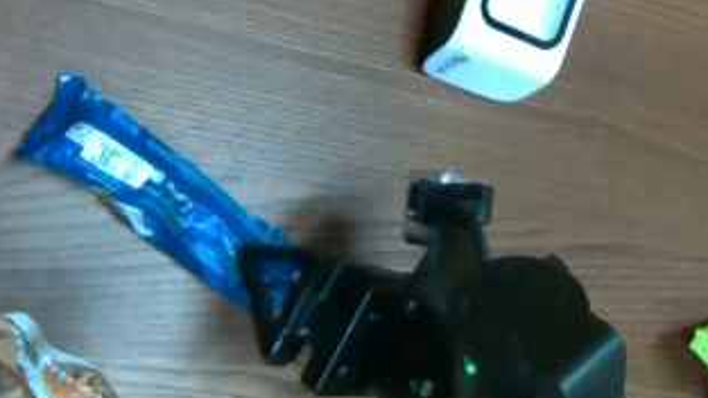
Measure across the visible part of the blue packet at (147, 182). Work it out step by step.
Actual size ≈ 13.1 cm
Edge pixels: (44, 113), (240, 246)
Size in pixels = √((240 − 44)² + (246 − 113)²) = 237 px
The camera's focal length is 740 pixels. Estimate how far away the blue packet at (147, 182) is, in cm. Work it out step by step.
Distance from the camera = focal length × actual size / size in pixels = 740 × 13.1 / 237 = 40.9 cm
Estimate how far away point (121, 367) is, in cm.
43.1
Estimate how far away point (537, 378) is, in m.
0.277
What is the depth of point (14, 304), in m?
0.407
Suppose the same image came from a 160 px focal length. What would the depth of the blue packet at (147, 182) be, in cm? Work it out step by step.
Distance from the camera = focal length × actual size / size in pixels = 160 × 13.1 / 237 = 8.8 cm
